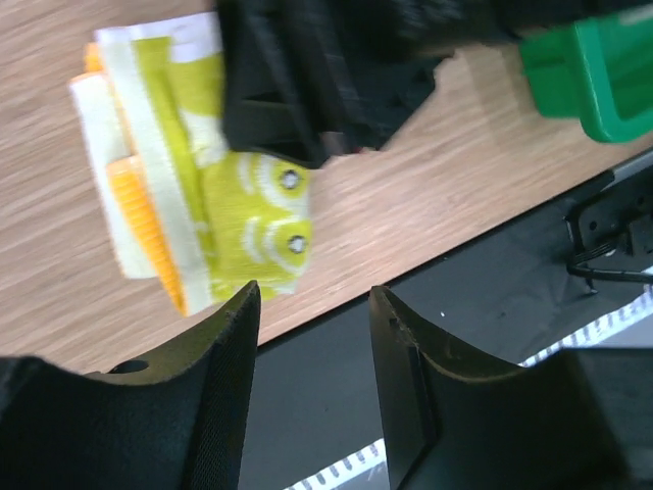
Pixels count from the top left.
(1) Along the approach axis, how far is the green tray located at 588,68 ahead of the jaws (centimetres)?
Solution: 10.6 centimetres
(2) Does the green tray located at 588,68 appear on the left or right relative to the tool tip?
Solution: right
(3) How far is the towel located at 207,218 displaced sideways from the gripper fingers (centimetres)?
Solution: left: 5.8 centimetres
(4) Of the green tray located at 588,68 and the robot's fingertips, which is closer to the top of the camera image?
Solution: the green tray located at 588,68
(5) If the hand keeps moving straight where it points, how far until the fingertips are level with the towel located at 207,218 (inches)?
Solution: 2.4 inches
